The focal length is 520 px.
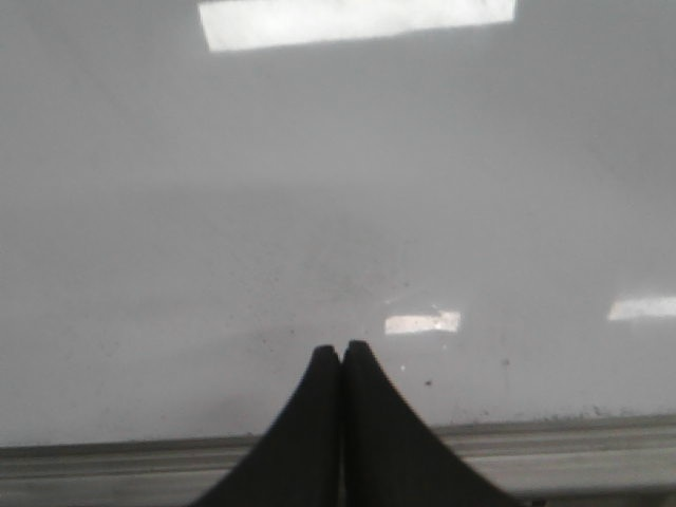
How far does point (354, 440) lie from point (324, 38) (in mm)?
132

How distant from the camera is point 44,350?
16.2 centimetres

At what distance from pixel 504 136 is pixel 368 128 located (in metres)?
0.04

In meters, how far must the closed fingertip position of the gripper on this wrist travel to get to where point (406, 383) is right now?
0.04

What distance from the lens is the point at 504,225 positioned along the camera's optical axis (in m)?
0.17

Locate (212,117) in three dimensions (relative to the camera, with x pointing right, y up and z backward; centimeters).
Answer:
(-4.2, 4.1, -16.9)

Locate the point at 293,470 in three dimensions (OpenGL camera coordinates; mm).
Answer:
(-6, -30, -68)

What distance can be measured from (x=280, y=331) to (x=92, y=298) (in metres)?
0.06

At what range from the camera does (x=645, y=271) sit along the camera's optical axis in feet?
0.53

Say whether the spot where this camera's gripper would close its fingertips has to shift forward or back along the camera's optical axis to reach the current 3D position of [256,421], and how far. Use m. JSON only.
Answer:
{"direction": "forward", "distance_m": 0.037}

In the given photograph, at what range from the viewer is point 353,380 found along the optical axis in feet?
0.31

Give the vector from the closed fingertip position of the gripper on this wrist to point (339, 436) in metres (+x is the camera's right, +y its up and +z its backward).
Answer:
(-0.001, -0.001, 0.030)

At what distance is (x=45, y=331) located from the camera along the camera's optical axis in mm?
163

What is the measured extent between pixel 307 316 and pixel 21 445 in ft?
0.30

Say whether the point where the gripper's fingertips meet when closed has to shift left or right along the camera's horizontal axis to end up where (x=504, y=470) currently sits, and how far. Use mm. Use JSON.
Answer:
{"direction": "right", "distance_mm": 43}

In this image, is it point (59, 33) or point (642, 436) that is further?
point (59, 33)

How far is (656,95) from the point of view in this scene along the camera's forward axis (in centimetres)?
16.9

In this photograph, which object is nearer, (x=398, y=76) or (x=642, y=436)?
(x=642, y=436)

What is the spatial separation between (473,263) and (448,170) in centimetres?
3.1

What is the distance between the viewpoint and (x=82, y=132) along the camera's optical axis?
6.62 inches

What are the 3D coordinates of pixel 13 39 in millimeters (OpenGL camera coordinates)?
(-107, 66, -170)

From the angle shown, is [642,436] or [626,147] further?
[626,147]

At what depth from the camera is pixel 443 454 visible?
0.07 m

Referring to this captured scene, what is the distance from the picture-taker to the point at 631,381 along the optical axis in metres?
0.15

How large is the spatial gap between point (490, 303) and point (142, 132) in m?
0.12
